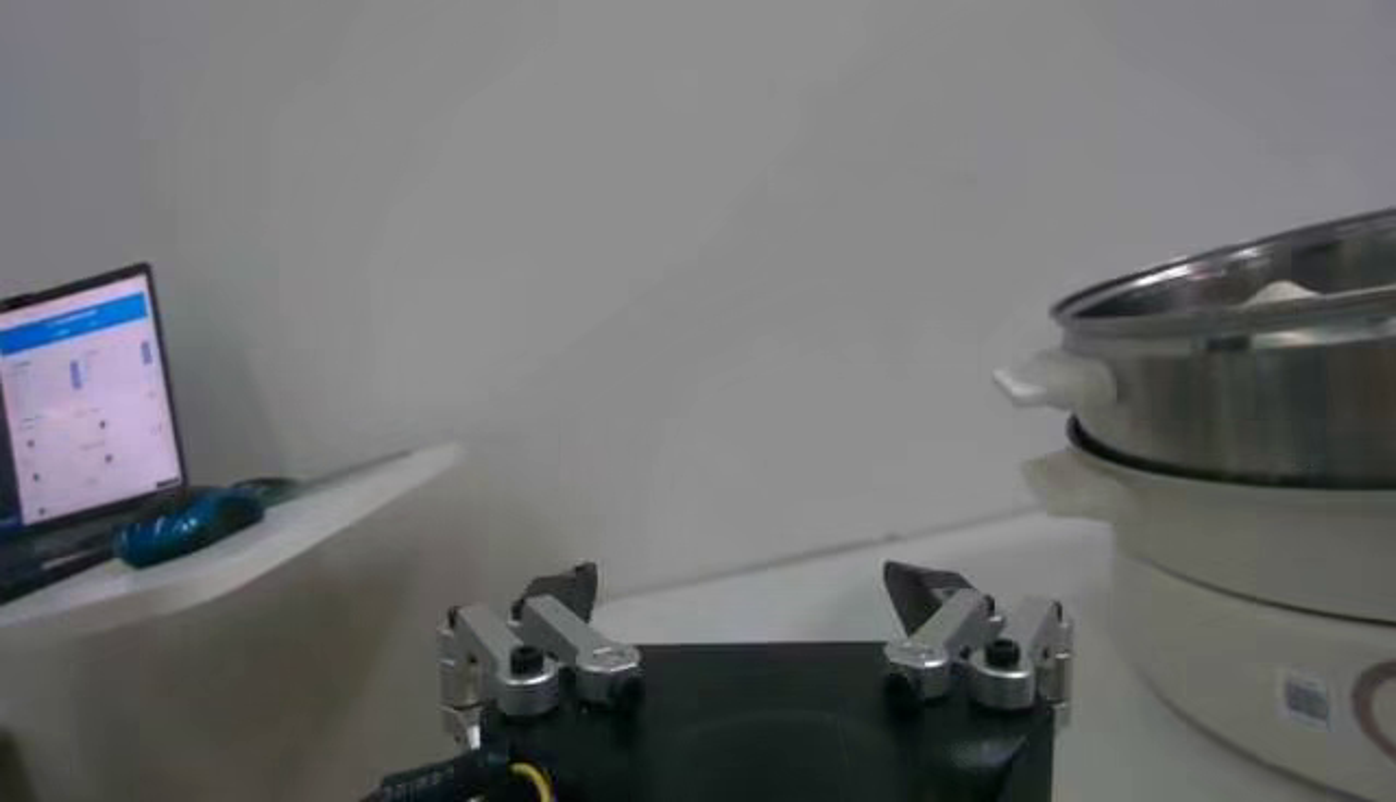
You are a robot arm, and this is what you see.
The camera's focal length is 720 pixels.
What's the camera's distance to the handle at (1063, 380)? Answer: approximately 35.7 cm
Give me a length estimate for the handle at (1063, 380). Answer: approximately 6.5 cm
